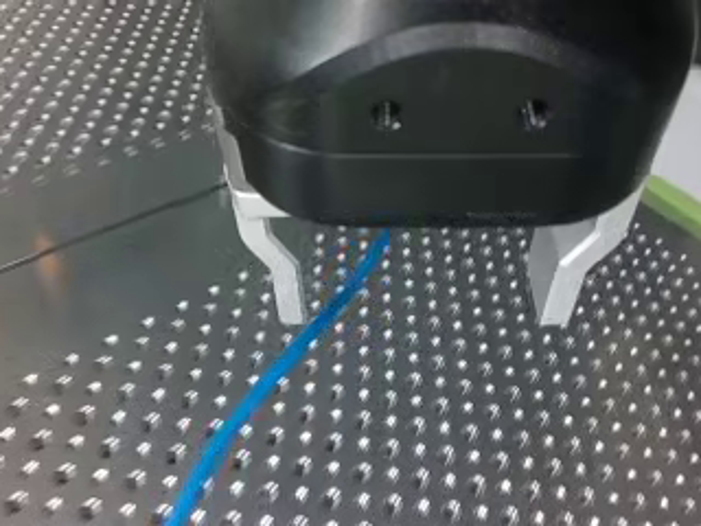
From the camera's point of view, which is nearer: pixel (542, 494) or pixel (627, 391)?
pixel (542, 494)
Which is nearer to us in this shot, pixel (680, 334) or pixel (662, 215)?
pixel (680, 334)
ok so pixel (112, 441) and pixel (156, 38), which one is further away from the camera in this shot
pixel (156, 38)
